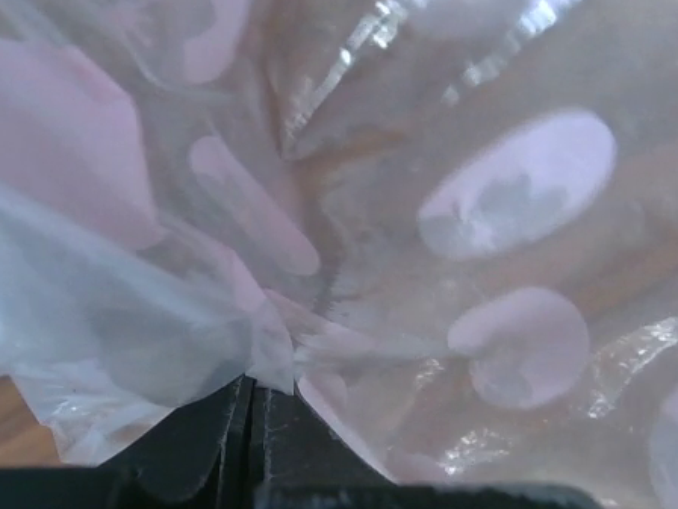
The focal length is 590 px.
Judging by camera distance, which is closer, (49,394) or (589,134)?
(589,134)

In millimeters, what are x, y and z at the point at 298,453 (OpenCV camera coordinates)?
(-6, 28, 82)

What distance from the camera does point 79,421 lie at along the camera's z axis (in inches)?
5.58

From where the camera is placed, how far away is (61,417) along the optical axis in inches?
5.67

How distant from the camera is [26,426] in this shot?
0.514 ft

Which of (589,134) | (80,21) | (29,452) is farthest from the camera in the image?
(29,452)

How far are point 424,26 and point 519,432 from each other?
99 mm

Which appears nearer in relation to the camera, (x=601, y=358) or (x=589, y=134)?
(x=589, y=134)

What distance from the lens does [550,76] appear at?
11.1 cm

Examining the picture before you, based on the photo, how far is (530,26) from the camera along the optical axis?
10.5 cm

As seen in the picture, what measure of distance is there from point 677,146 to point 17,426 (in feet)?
0.571

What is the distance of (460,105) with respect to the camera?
0.112 m

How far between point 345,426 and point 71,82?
3.60 inches

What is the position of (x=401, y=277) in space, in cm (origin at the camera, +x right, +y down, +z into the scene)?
(1.3, 0.5, 12.9)

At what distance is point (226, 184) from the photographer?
0.116m

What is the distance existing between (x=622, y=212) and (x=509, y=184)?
26mm

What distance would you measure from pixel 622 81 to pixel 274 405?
87 mm

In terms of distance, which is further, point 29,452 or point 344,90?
point 29,452

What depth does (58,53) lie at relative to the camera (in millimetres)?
100

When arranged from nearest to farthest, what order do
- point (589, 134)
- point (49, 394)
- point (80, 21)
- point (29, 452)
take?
point (80, 21)
point (589, 134)
point (49, 394)
point (29, 452)

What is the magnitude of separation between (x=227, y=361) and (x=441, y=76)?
6.8 centimetres

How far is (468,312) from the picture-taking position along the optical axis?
13.5 centimetres

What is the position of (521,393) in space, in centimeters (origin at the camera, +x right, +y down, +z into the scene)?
(4.3, 3.3, 14.5)
